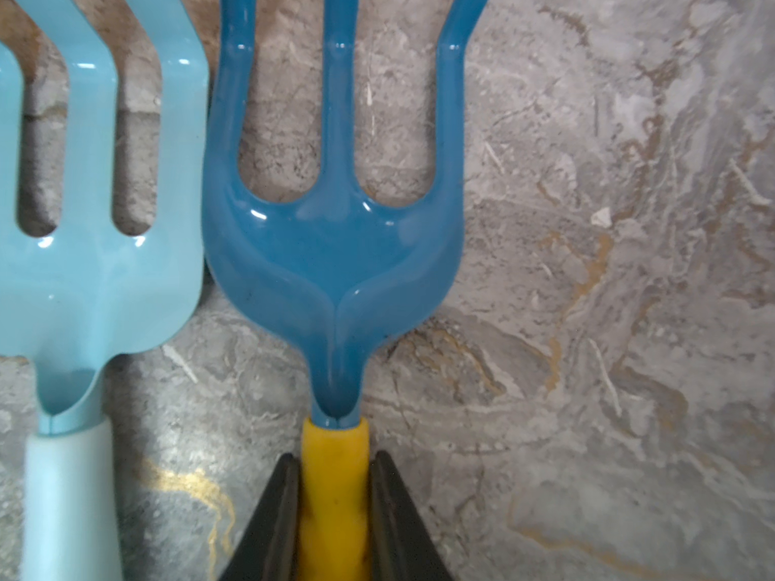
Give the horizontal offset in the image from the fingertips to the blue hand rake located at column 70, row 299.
left: 7.6 centimeters

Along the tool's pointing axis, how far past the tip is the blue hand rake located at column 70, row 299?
~2.0 centimeters

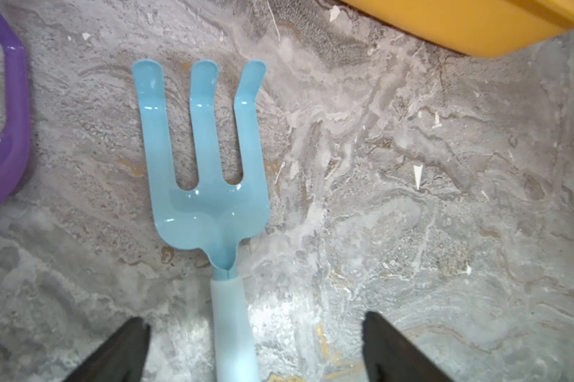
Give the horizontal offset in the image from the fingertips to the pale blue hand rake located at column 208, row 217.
left: 2.6 centimeters

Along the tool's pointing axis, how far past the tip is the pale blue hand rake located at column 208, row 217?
~5.2 centimeters

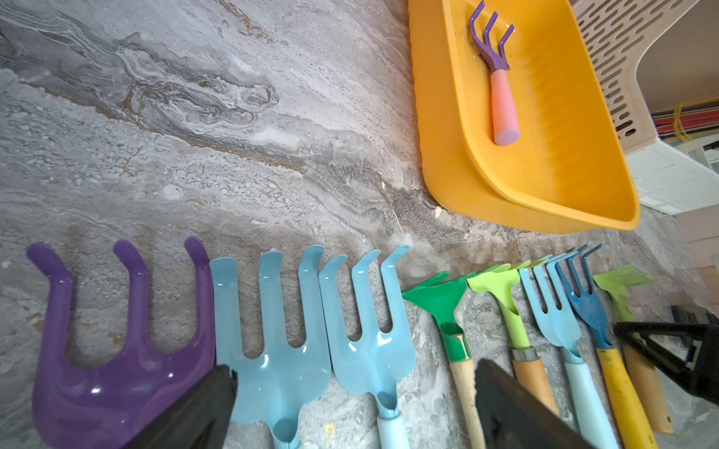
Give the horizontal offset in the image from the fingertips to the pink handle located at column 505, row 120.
right: 17.3 centimeters

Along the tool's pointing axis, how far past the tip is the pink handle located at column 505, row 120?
~24.4 centimeters

